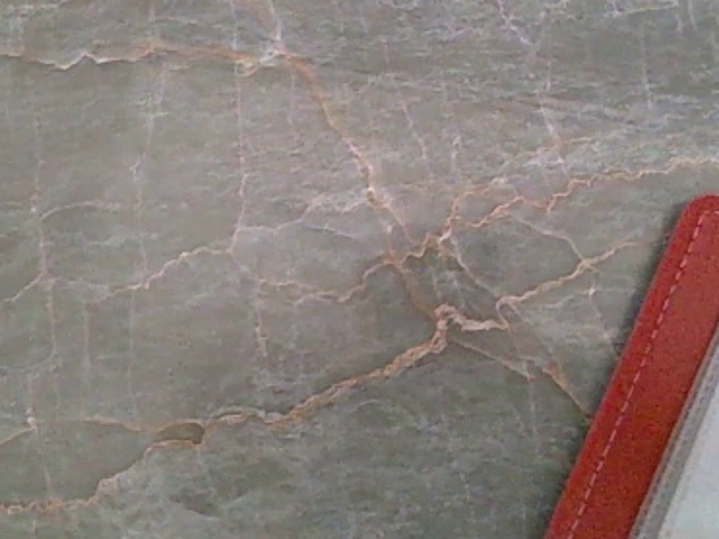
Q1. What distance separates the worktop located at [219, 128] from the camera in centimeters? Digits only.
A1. 15.9

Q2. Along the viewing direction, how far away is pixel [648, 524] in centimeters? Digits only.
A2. 14.7

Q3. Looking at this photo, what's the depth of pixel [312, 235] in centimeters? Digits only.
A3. 15.7

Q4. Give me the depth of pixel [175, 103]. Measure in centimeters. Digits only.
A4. 16.0

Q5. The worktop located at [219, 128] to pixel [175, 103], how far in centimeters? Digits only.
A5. 1.1

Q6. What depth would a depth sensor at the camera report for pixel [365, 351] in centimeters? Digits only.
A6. 15.6

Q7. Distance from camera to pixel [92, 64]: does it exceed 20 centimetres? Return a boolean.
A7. False

